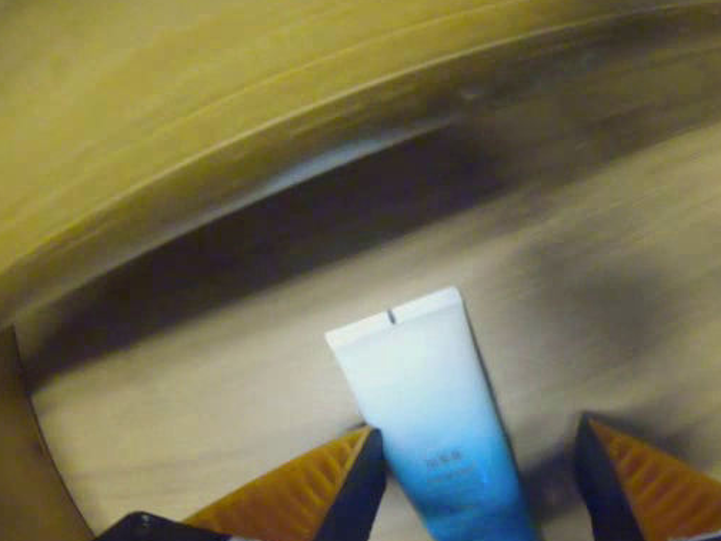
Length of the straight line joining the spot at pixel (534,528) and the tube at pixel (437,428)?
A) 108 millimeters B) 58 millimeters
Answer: B)
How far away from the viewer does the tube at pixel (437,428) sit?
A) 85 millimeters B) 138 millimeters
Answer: B)
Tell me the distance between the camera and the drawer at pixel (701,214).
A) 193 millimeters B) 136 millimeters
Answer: B)
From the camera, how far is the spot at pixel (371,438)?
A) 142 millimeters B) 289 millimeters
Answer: A)
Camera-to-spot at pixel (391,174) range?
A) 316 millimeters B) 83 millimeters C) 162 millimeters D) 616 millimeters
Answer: C)
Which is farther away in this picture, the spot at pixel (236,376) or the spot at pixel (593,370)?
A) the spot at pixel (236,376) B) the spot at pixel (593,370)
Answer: A)
